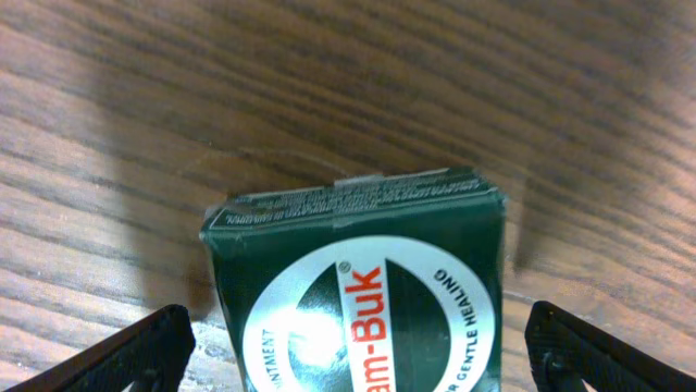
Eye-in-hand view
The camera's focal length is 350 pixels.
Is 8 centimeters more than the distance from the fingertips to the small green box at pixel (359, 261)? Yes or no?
yes
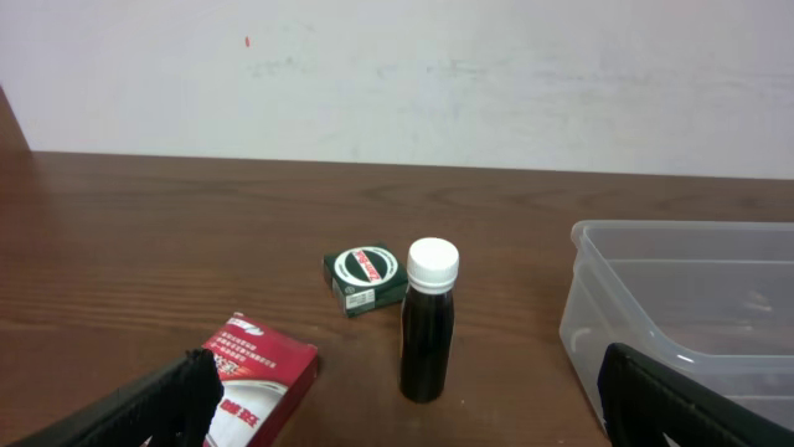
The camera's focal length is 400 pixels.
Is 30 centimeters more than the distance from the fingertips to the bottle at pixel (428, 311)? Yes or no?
yes
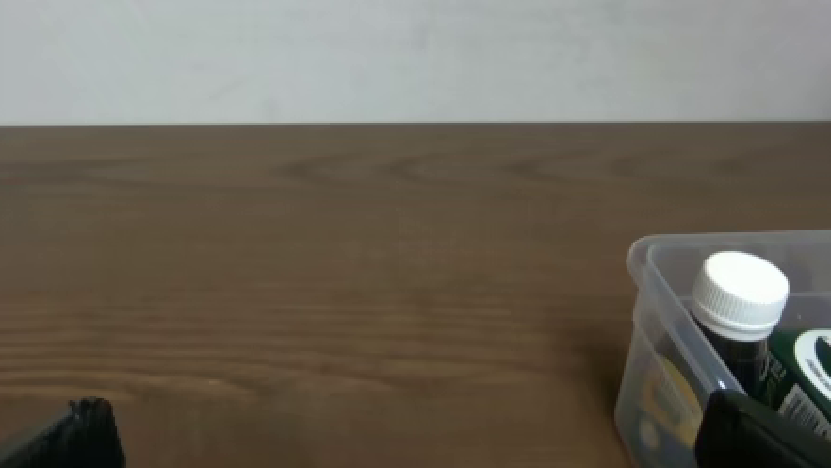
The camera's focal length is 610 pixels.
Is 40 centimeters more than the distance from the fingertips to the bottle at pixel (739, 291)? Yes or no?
yes
